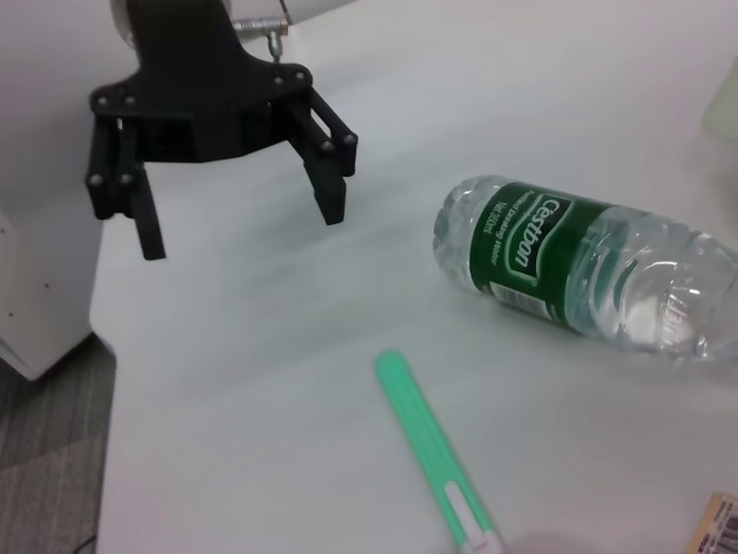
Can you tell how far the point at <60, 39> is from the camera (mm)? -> 732 mm.
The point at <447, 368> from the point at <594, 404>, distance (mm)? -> 72 mm.
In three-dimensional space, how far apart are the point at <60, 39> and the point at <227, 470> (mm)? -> 582 mm.
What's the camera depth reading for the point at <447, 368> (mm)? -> 344 mm.
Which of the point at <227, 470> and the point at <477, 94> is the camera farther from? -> The point at <477, 94>.
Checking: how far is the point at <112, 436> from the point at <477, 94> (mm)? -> 353 mm.
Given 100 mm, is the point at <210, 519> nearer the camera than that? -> No.
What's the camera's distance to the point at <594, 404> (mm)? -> 306 mm.
